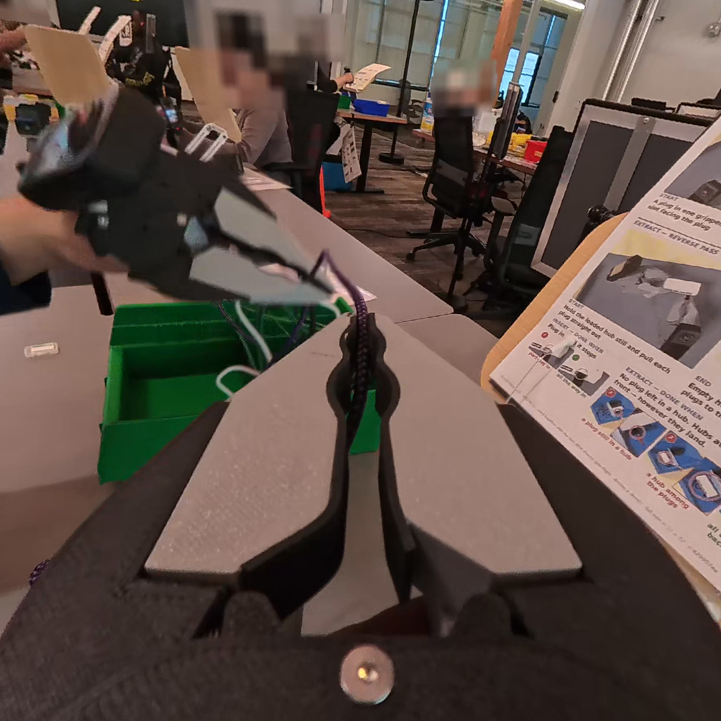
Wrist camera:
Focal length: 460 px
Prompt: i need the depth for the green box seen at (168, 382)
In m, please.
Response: 0.587 m, roughly.

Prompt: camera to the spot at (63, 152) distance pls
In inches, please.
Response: 7.9 in.

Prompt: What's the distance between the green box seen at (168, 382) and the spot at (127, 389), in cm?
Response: It comes to 5.6 cm.

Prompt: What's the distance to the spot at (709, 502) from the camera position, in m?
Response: The spot at (709, 502) sits about 0.314 m away.

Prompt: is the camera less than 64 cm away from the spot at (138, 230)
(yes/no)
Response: Yes

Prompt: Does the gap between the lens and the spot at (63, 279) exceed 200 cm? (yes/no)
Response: No

